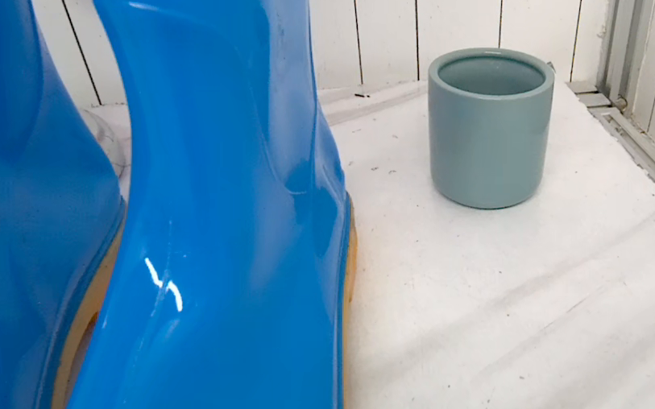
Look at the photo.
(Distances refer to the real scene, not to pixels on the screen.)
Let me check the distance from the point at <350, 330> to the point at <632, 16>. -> 38.2 centimeters
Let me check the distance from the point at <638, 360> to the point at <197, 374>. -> 18.4 centimeters
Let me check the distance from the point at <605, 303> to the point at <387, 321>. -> 11.2 centimeters
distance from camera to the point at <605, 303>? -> 25.2 centimeters
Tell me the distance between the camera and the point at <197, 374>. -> 18.6 centimeters
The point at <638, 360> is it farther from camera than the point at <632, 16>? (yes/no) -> No
